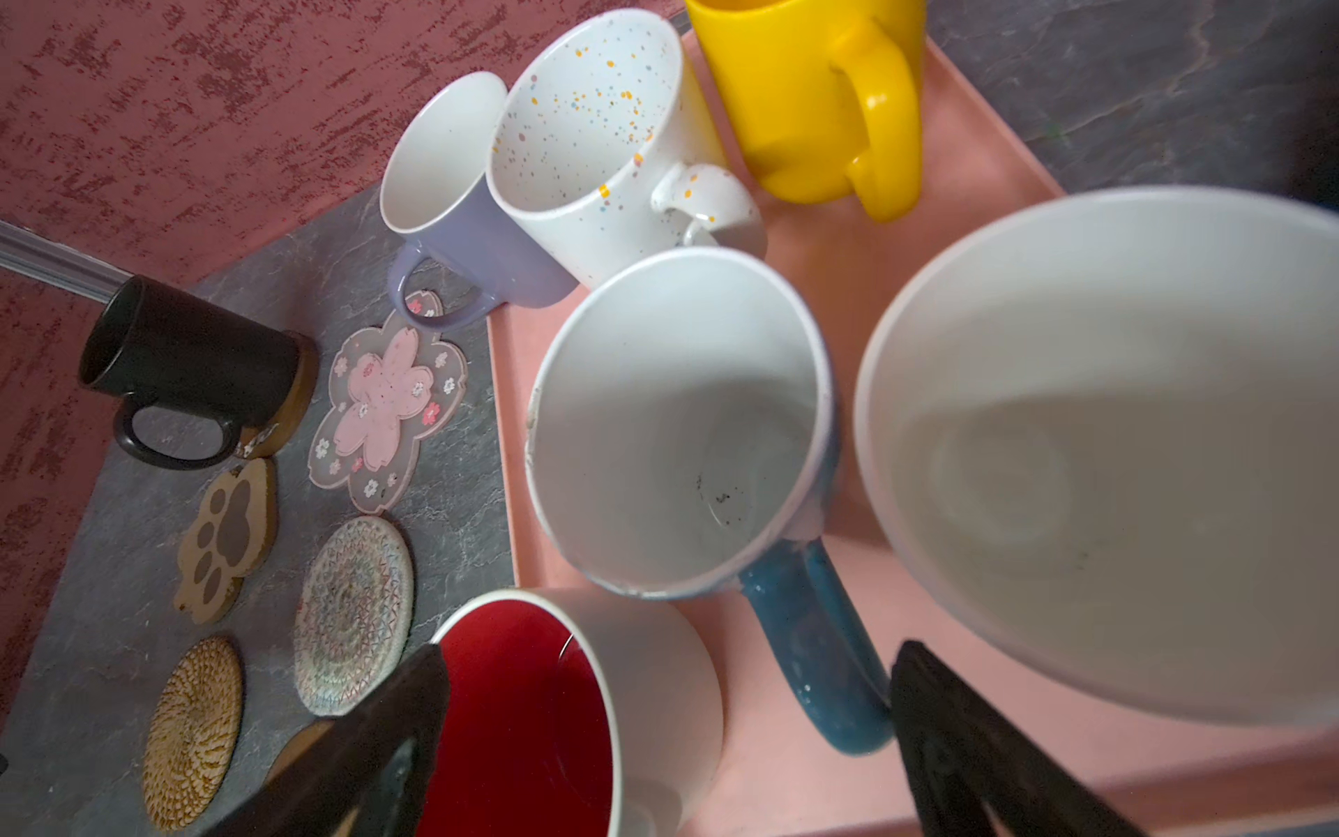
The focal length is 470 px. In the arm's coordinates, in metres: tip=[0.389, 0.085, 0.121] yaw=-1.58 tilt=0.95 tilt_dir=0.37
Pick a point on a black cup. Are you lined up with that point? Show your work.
Black cup: at (174, 353)
Where the gripper would land, going straight down: (783, 645)
Error right in the image ≈ -0.381 m
Error up in the image ≈ 0.169 m
Image right, in the arm's axes = (cos(yaw), sin(yaw)) = (cos(-1.58), sin(-1.58)) = (-0.009, -1.000)
Image up, in the arm's axes = (-sin(yaw), cos(yaw)) = (1.000, -0.009)
Move = error right · image right + error up · image up = -0.381 · (-0.009, -1.000) + 0.169 · (1.000, -0.009) = (0.172, 0.379) m
New position = tip + move = (0.389, 0.085) + (0.172, 0.379) = (0.561, 0.464) m
Length of the move = √(0.172² + 0.379²) = 0.416 m
Lined up (within 0.02 m)? 0.416 ≥ 0.02, so no
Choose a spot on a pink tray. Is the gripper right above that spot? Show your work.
Pink tray: at (1178, 774)
Where the gripper would land, going straight down: (783, 645)
Error right in the image ≈ 0.104 m
Error up in the image ≈ -0.028 m
Image right, in the arm's axes = (cos(yaw), sin(yaw)) = (cos(-1.58), sin(-1.58)) = (-0.009, -1.000)
Image up, in the arm's axes = (-sin(yaw), cos(yaw)) = (1.000, -0.009)
Move = error right · image right + error up · image up = 0.104 · (-0.009, -1.000) + (-0.028) · (1.000, -0.009) = (-0.029, -0.104) m
New position = tip + move = (0.389, 0.085) + (-0.029, -0.104) = (0.360, -0.019) m
Length of the move = √((-0.029)² + (-0.104)²) = 0.108 m
Lined up (within 0.02 m)? 0.108 ≥ 0.02, so no
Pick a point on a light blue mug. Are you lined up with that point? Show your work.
Light blue mug: at (429, 155)
Where the gripper would land, going straight down: (783, 645)
Error right in the image ≈ -0.149 m
Error up in the image ≈ 0.230 m
Image right, in the arm's axes = (cos(yaw), sin(yaw)) = (cos(-1.58), sin(-1.58)) = (-0.009, -1.000)
Image up, in the arm's axes = (-sin(yaw), cos(yaw)) = (1.000, -0.009)
Move = error right · image right + error up · image up = -0.149 · (-0.009, -1.000) + 0.230 · (1.000, -0.009) = (0.231, 0.147) m
New position = tip + move = (0.389, 0.085) + (0.231, 0.147) = (0.620, 0.232) m
Length of the move = √(0.231² + 0.147²) = 0.274 m
Lined up (within 0.02 m)? 0.274 ≥ 0.02, so no
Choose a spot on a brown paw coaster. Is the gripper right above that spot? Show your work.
Brown paw coaster: at (230, 536)
Where the gripper would land, going straight down: (783, 645)
Error right in the image ≈ -0.428 m
Error up in the image ≈ 0.065 m
Image right, in the arm's axes = (cos(yaw), sin(yaw)) = (cos(-1.58), sin(-1.58)) = (-0.009, -1.000)
Image up, in the arm's axes = (-sin(yaw), cos(yaw)) = (1.000, -0.009)
Move = error right · image right + error up · image up = -0.428 · (-0.009, -1.000) + 0.065 · (1.000, -0.009) = (0.069, 0.427) m
New position = tip + move = (0.389, 0.085) + (0.069, 0.427) = (0.458, 0.512) m
Length of the move = √(0.069² + 0.427²) = 0.433 m
Lined up (within 0.02 m)? 0.433 ≥ 0.02, so no
